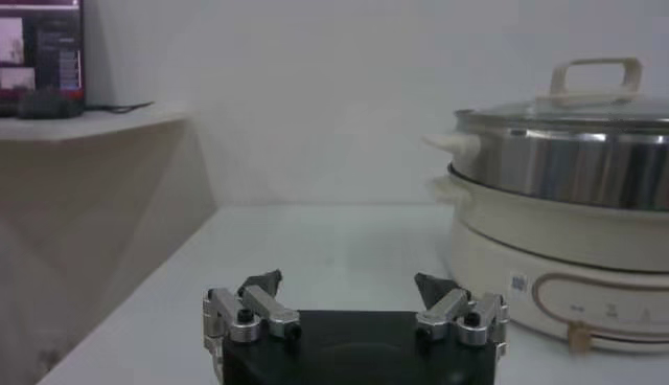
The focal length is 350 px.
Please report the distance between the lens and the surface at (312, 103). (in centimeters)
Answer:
72.8 centimeters.
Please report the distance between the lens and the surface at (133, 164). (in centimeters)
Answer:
77.1 centimeters.
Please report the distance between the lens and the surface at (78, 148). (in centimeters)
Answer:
75.9 centimeters.
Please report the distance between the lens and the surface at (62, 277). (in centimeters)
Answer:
84.6 centimeters.
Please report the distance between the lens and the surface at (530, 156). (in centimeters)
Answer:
31.9 centimeters.
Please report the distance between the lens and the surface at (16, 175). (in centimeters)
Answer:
77.8 centimeters.
